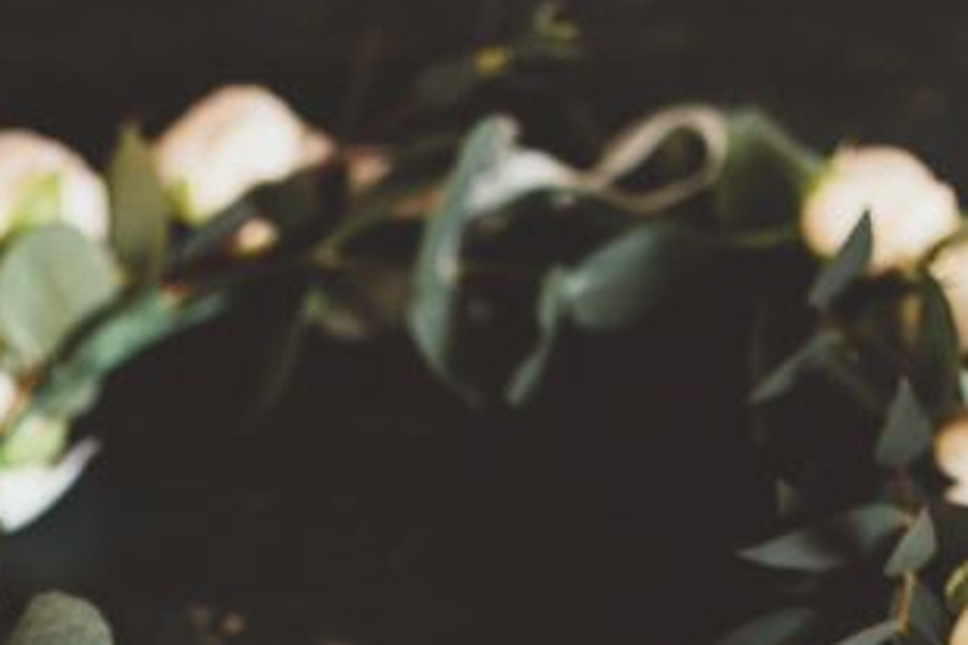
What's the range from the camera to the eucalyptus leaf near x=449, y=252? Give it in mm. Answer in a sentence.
Looking through the camera, the eucalyptus leaf near x=449, y=252 is about 652 millimeters away.
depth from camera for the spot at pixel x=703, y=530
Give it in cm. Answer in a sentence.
Looking through the camera, the spot at pixel x=703, y=530 is about 65.6 centimeters away.
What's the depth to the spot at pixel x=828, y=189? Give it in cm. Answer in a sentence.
In camera coordinates, the spot at pixel x=828, y=189 has a depth of 63.9 centimeters.
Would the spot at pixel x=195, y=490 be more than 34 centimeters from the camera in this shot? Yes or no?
yes
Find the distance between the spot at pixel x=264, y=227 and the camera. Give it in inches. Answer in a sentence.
The spot at pixel x=264, y=227 is at a depth of 26.4 inches.
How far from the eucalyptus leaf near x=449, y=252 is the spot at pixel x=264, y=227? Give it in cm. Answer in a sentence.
Measured in 3D, the distance from the spot at pixel x=264, y=227 to the eucalyptus leaf near x=449, y=252 is 3.7 centimeters.
